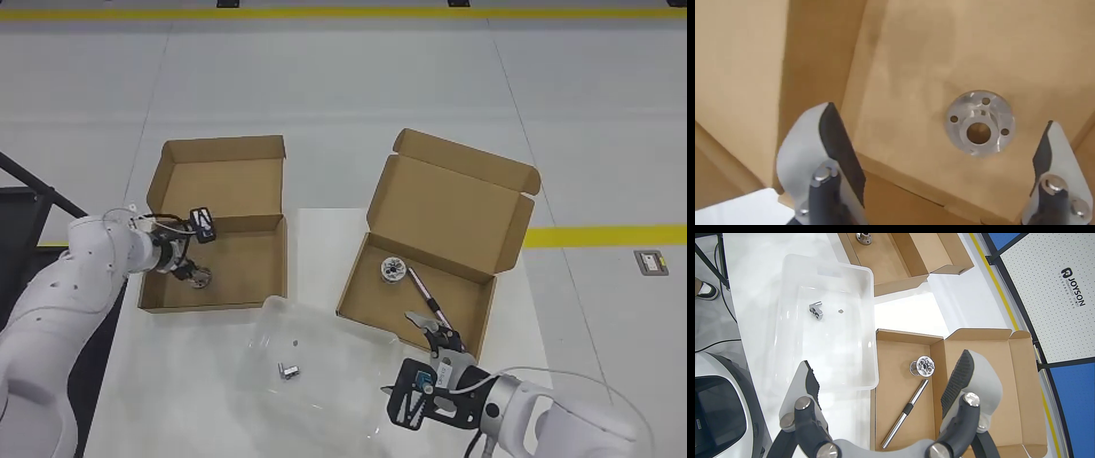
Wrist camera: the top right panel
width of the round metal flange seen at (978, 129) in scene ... 0.055 metres.
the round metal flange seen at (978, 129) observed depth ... 0.196 metres.
